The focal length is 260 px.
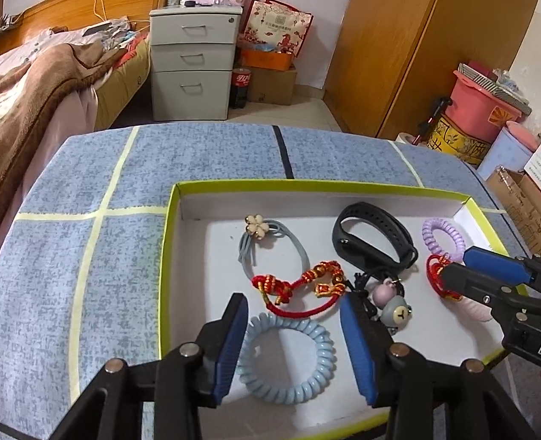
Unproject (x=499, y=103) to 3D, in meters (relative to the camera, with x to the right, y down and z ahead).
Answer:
(0.826, -0.450, 0.616)

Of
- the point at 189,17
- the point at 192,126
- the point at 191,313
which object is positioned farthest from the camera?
the point at 189,17

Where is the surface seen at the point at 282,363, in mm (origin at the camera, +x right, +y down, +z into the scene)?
(5, 77, 126)

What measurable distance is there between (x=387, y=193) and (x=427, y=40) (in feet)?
2.967

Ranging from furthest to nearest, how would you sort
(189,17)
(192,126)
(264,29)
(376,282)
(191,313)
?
(264,29) → (189,17) → (192,126) → (376,282) → (191,313)

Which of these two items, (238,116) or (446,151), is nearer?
(446,151)

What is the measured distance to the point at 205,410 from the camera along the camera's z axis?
4.04 inches

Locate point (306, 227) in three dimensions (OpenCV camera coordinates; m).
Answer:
(0.026, 0.005, 0.192)

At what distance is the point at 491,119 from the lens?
2.213ft

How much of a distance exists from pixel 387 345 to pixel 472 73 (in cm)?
108.6

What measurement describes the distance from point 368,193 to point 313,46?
5.274ft

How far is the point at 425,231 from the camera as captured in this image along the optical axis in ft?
0.669

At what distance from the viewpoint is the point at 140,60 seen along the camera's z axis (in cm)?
85.6

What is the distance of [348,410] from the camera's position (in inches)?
4.35

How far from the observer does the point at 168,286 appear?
12.3cm

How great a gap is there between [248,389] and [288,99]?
1571 mm

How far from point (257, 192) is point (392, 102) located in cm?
97.1

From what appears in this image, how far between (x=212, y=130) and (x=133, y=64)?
909mm

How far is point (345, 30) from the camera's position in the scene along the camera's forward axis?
3.931ft

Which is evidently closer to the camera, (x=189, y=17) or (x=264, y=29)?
(x=189, y=17)

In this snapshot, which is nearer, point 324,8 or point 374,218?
point 374,218

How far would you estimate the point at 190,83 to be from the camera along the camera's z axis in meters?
1.065

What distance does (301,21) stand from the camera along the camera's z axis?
1.120 metres
